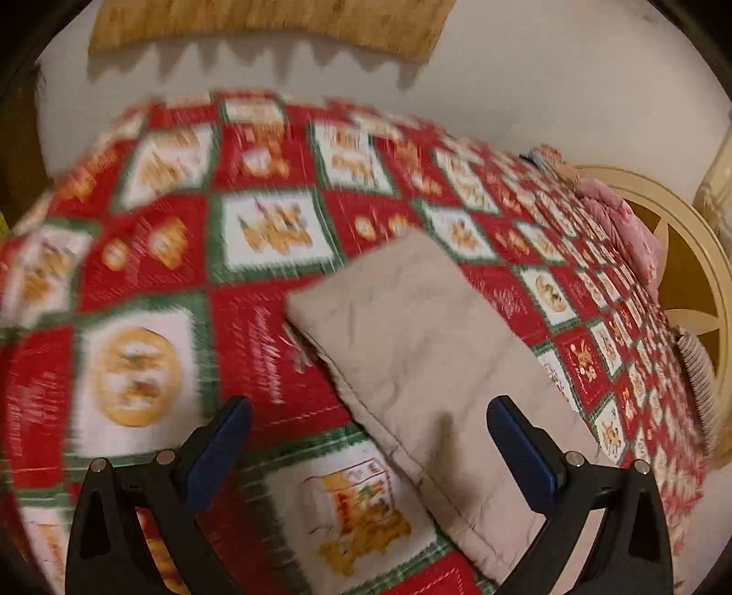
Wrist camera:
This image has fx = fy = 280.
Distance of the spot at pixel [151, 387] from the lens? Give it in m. 0.108 metres
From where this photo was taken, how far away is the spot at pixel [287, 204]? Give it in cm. 20.9 centimetres
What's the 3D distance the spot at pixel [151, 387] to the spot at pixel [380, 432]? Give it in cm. 11.9 centimetres
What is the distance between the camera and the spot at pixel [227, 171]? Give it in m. 0.209 metres
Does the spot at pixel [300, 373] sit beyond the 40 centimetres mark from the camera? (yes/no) No
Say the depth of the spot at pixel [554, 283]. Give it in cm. 30.3 centimetres
